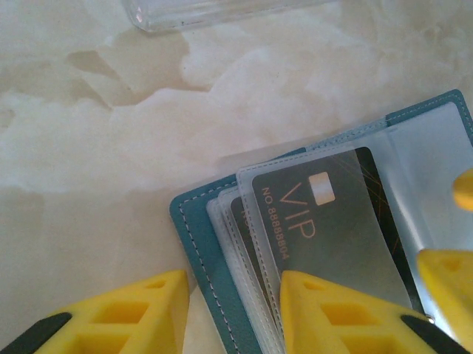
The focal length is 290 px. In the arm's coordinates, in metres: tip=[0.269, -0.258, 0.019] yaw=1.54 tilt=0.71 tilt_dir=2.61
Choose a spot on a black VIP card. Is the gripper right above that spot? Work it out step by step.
Black VIP card: at (324, 206)
Spot straight below the gripper: (234, 285)
Offset right in the picture ~ 0.033 m
Offset up in the picture ~ 0.026 m
Picture right, in the arm's axes = (cos(yaw), sin(yaw)) = (cos(1.54), sin(1.54)) = (0.031, 1.000)
Picture up, in the arm's axes = (-sin(yaw), cos(yaw)) = (-1.000, 0.031)
Move = offset right * picture right + offset up * picture up = 0.033 * (0.031, 1.000) + 0.026 * (-1.000, 0.031) = (-0.025, 0.034) m
Target = tip + move = (0.269, -0.258) + (-0.025, 0.034) = (0.244, -0.224) m
Length of the move = sqrt((-0.025)**2 + 0.034**2) = 0.042 m
Lined up (within 0.02 m)? 0.042 >= 0.02, so no
